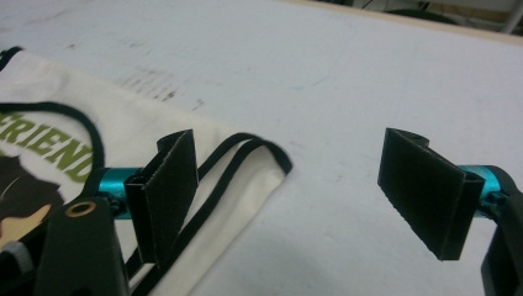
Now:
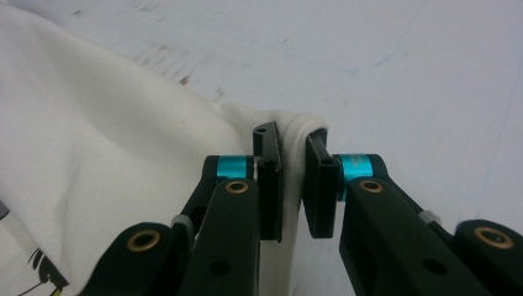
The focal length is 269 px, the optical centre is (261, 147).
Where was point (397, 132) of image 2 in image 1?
[330, 124]
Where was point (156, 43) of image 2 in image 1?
[145, 69]
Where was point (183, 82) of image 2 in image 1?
[170, 95]
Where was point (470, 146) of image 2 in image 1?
[376, 131]
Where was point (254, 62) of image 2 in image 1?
[226, 82]
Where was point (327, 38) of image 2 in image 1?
[280, 68]
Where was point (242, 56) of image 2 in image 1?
[216, 78]
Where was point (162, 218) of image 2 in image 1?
hidden
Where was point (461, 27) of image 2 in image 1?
[370, 63]
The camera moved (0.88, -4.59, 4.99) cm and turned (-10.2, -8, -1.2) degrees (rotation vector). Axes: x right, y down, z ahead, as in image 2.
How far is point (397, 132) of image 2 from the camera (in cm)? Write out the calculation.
Match in image 1: (330, 124)
Lens distortion: small
With the camera's turn undone = (330, 124) rotated by (10.2, 8, 1.2) degrees = (376, 74)
Shift in y = 74 − 132 = -58 px
Pixels from centre = 74 − 147 = -73 px
Depth = (focal length × move down − pixels from centre × move ahead) ÷ shift = (269 × (-4.59) − (-73) × 4.99) ÷ (-58) = (-1234.71 − (-364.27)) ÷ (-58) = -870.44 ÷ (-58) = 15.0 cm
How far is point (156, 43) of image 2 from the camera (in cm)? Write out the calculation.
Match in image 1: (145, 69)
Lens distortion: small
With the camera's turn undone = (145, 69) rotated by (10.2, 8, 1.2) degrees = (183, 17)
Shift in x = 183 − 156 = 27 px
Pixels from centre = 183 − 261 = -78 px
Depth = (focal length × move right − pixels from centre × move ahead) ÷ shift = (269 × 0.88 − (-78) × 4.99) ÷ 27 = (236.72 − (-389.22)) ÷ 27 = 625.94 ÷ 27 = 23.2 cm
